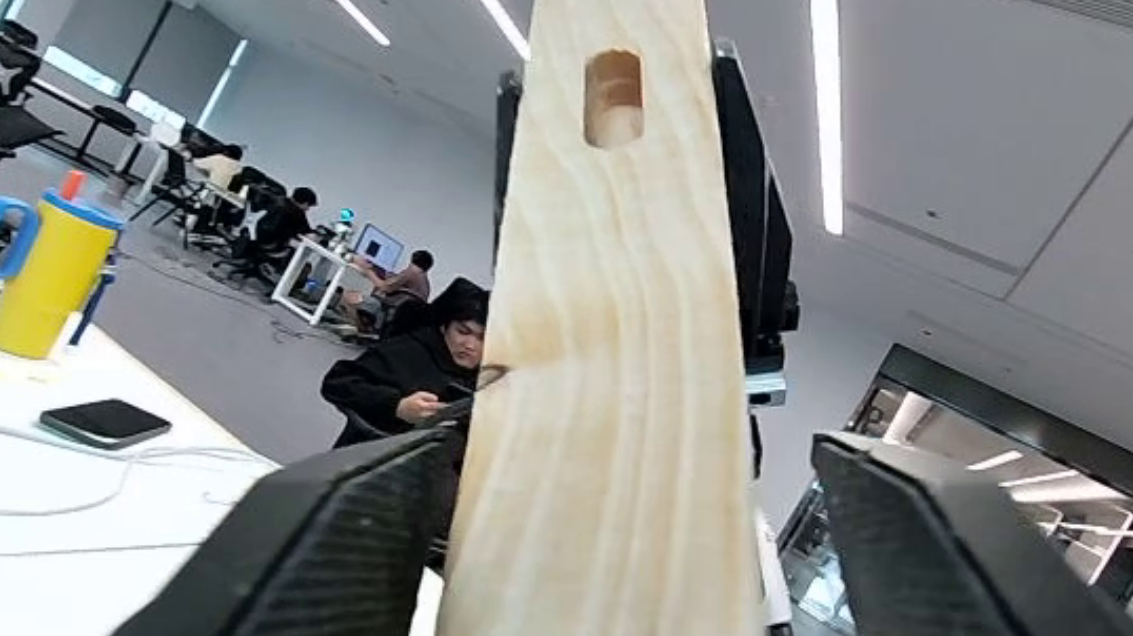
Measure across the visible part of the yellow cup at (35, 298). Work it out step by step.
Actual span ≈ 20.8 cm
Endpoints: (9, 353), (83, 204)
Span in the image = √((83 - 9)² + (353 - 204)²) = 166 px
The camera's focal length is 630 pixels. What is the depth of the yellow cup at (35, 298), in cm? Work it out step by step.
Depth = focal length × actual span / span in the image = 630 × 20.8 / 166 = 78.9 cm
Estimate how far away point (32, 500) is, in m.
0.56
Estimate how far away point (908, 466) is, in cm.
7.6
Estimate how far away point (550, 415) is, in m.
0.09
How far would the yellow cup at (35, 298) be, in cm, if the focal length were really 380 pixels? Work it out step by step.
Depth = focal length × actual span / span in the image = 380 × 20.8 / 166 = 47.6 cm
